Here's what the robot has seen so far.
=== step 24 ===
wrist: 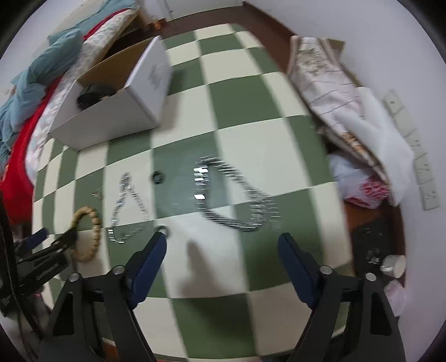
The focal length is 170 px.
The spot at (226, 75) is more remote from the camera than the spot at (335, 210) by 5.9 centimetres.
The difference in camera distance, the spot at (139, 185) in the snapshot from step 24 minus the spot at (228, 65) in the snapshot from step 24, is -3.0 centimetres.
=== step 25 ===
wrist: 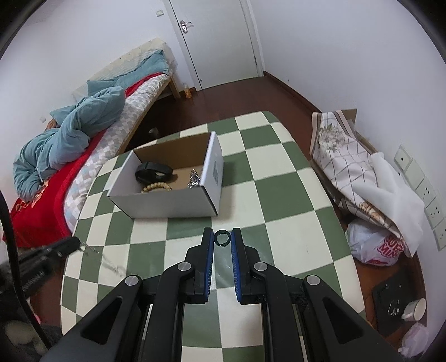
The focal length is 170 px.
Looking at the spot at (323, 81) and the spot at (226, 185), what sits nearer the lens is the spot at (226, 185).
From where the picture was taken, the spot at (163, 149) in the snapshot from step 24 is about 17.9 centimetres away.
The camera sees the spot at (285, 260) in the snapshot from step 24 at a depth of 9.2 centimetres.
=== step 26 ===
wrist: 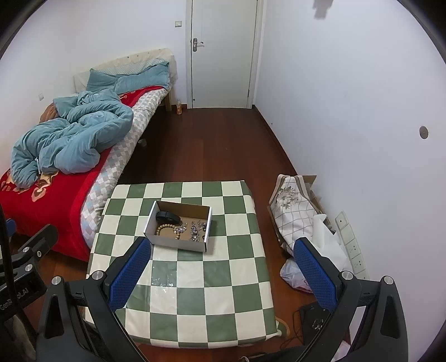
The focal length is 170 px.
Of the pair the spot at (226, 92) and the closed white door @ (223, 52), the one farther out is the spot at (226, 92).
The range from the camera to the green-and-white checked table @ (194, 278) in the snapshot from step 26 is 42.8 centimetres.
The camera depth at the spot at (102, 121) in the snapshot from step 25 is 58.4 centimetres.
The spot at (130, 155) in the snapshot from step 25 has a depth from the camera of 30.9 centimetres.
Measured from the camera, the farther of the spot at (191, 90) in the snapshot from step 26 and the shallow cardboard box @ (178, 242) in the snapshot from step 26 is the spot at (191, 90) in the snapshot from step 26.
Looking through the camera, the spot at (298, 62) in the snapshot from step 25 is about 99.7 centimetres away.
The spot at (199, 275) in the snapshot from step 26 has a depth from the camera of 43.6 centimetres.
